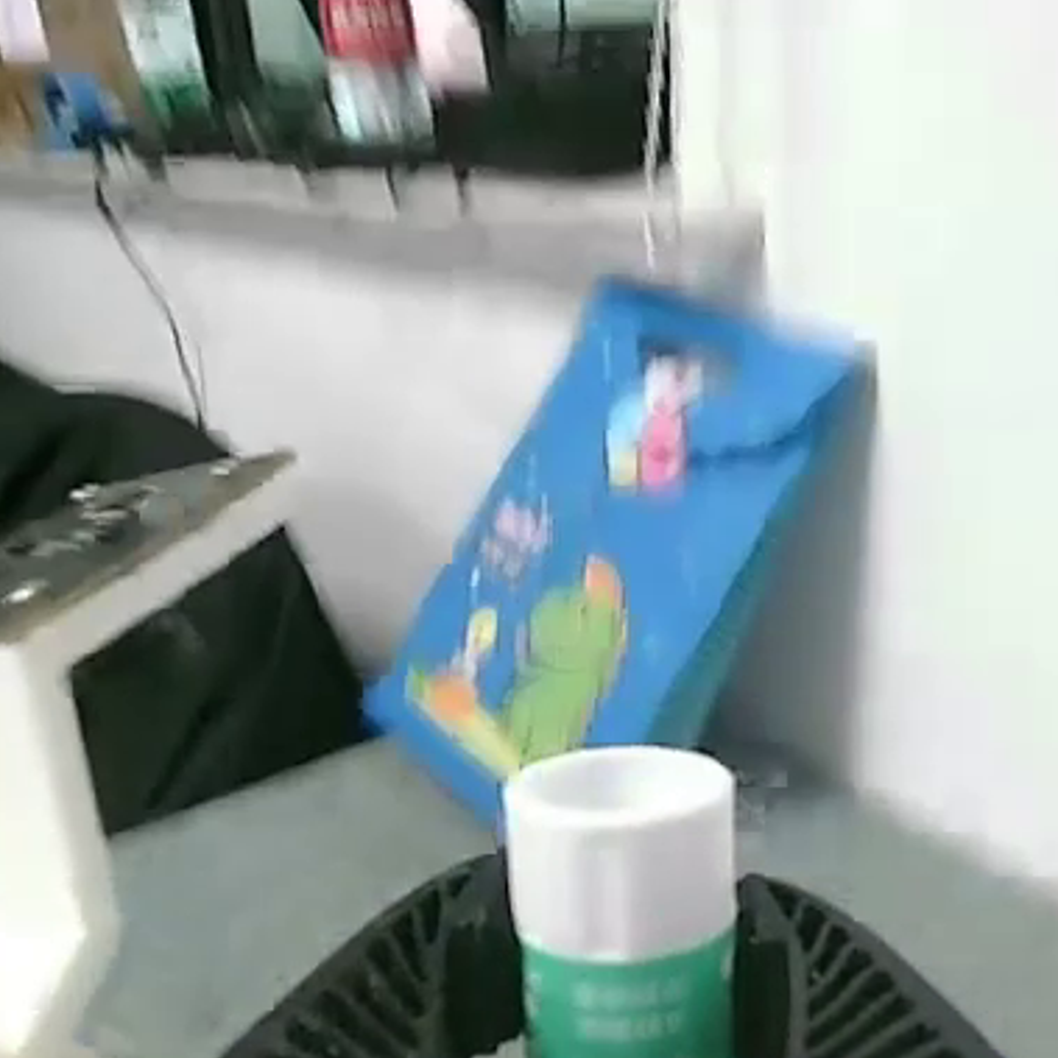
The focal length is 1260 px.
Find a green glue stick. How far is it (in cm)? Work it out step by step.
Position in the image: (623, 1020)
Edges: (525, 1038), (732, 1032)
Apparent span = sqrt((732 - 525)^2 + (1038 - 1032)^2) = 207 px
Real span: about 2.0 cm
Depth = focal length * real span / apparent span = 1260 * 2.0 / 207 = 12.2 cm
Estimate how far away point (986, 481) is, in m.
0.538
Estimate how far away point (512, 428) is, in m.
0.854
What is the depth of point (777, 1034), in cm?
12.0
